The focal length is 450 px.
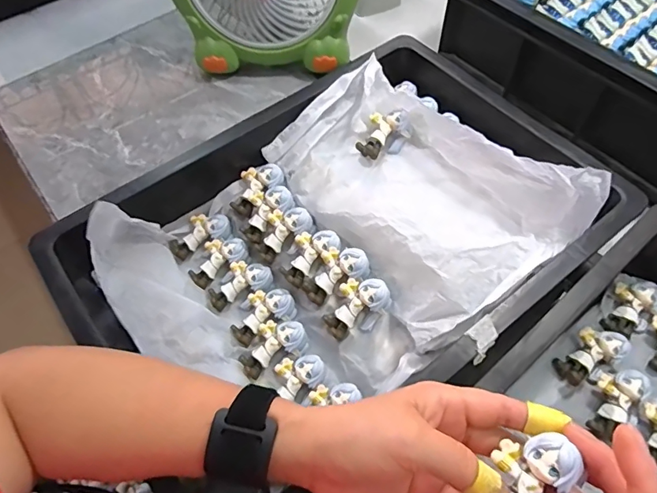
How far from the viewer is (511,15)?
0.497 metres

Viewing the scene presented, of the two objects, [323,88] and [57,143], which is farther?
[57,143]

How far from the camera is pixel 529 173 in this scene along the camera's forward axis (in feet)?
1.237

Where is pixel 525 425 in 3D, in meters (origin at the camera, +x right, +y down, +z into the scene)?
(0.110, 0.100, 0.252)

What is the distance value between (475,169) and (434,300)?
0.430 feet

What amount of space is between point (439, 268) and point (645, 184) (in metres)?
0.306

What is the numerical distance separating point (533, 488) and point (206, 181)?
1.356 ft

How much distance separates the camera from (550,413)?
0.827 feet

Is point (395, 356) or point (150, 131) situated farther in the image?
point (150, 131)

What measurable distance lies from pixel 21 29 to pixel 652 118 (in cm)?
100.9

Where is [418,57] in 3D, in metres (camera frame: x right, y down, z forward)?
(0.101, -0.212, 0.509)

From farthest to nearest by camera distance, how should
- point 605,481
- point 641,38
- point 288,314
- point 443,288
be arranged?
point 641,38
point 288,314
point 443,288
point 605,481

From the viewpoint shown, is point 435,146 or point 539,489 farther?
point 435,146

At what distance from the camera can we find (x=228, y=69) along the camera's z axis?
24.80 inches

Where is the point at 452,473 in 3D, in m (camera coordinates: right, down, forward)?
(0.061, 0.111, 0.223)

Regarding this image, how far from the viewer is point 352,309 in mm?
388

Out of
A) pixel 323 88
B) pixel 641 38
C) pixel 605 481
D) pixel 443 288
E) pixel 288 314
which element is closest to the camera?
pixel 605 481

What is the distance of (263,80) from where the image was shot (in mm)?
641

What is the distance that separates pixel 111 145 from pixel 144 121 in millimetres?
58

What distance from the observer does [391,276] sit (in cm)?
40.8

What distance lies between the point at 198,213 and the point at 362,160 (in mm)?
181

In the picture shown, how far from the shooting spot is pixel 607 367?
0.399m

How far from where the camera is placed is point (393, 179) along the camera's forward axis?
1.405 feet
